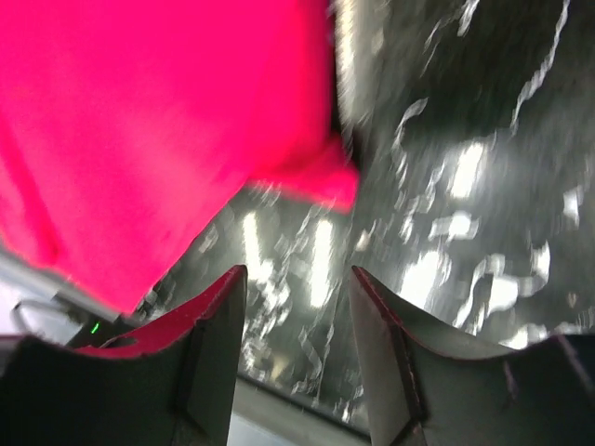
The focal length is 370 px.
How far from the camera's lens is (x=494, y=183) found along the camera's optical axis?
16.1cm

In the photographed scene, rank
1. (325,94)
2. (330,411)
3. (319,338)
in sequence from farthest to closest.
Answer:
1. (330,411)
2. (319,338)
3. (325,94)

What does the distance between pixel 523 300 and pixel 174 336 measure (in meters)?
0.187

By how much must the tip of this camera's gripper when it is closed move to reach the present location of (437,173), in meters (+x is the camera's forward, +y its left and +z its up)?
(0.021, -0.066, 0.045)

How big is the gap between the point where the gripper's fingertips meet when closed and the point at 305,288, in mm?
125

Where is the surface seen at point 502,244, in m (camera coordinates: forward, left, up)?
(0.178, -0.099, -0.009)

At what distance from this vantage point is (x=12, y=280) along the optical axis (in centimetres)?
62.1

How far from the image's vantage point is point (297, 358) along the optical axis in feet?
1.131

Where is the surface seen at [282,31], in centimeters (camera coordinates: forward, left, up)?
(15.3, 0.8, 8.3)

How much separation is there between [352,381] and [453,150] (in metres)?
0.242

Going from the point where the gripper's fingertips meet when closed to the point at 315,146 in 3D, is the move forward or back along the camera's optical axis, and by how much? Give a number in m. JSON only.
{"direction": "forward", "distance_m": 0.035}

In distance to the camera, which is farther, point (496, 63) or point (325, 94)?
point (325, 94)

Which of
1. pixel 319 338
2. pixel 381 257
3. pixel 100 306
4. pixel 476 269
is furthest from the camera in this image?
pixel 100 306

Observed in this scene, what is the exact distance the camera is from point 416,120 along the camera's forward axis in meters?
0.159

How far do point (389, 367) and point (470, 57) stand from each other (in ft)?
0.385

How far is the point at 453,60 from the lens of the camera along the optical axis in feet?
0.455

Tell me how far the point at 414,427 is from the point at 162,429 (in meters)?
0.047

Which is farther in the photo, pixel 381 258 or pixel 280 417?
pixel 280 417

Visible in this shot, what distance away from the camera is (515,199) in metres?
0.162

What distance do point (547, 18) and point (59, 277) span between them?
1.939 feet

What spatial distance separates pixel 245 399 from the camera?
47.4 cm

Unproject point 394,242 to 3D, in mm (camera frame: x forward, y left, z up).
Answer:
(207, -53, -9)

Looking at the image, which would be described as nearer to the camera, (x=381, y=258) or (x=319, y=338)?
(x=381, y=258)

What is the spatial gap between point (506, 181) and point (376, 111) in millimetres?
65

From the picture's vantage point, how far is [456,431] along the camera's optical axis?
5.7 cm

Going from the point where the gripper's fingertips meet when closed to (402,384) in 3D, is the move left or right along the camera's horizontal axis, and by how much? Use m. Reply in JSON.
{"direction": "right", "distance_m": 0.023}

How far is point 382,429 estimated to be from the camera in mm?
94
